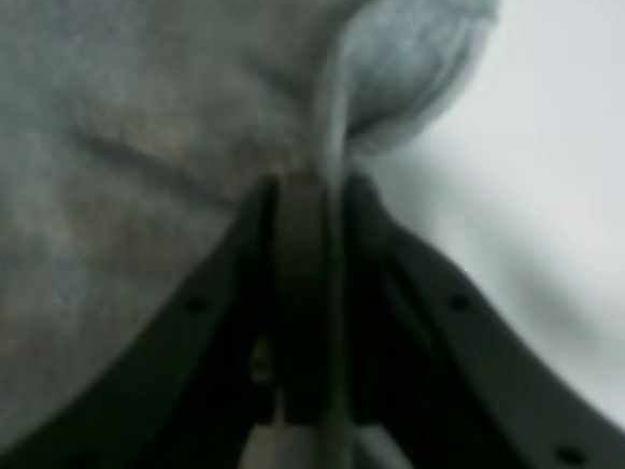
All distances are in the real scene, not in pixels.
[INFO] direct distance the point at [194, 67]–the point at [488, 119]: 6.5 centimeters
[INFO] est. distance the point at [464, 125] to the point at [514, 205]: 2.1 centimeters
[INFO] camera-to-point at [162, 91] distance: 12.8 centimeters
